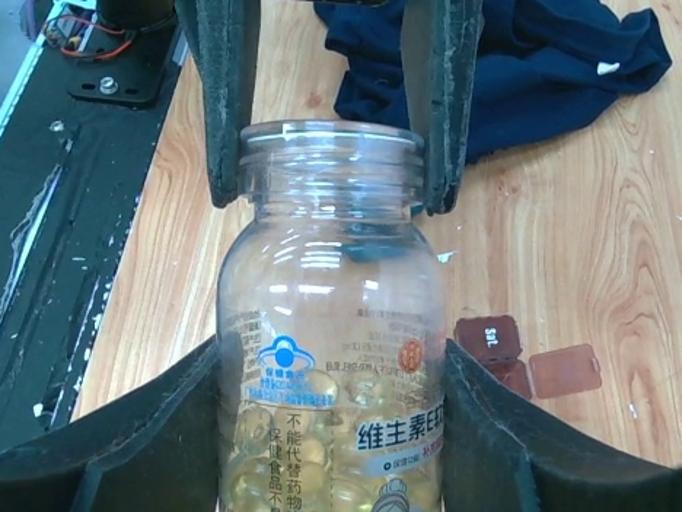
The range from the camera to the spot at (258, 289) is 10.9cm.
When the spot at (24, 435) and the spot at (169, 146) are compared by distance to the camera, the closer is the spot at (24, 435).
Measured from the camera, the closer of the spot at (676, 92) and the spot at (469, 490) is the spot at (469, 490).
Straight-line distance, the spot at (169, 146) to the spot at (220, 473): 36.7cm.
Of the spot at (220, 473) and the spot at (137, 299), the camera is farther from the spot at (137, 299).
